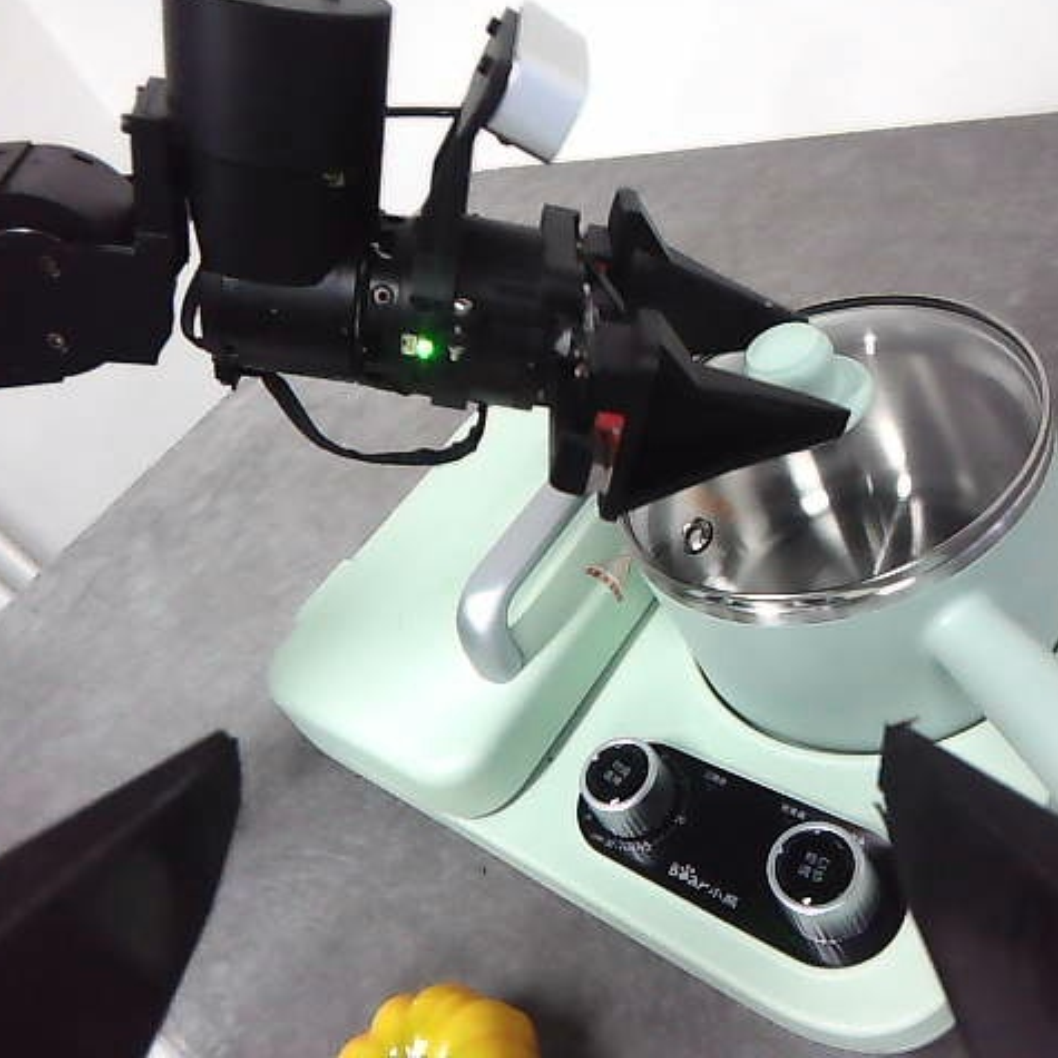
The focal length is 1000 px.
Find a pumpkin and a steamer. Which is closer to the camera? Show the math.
Pumpkin: at (442, 1027), depth ~ 37.5 cm
Steamer: at (876, 615), depth ~ 31.5 cm
Depths: 31.5 < 37.5
Answer: steamer
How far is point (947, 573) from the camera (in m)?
0.309
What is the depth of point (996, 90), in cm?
72.2
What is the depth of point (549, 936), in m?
0.439
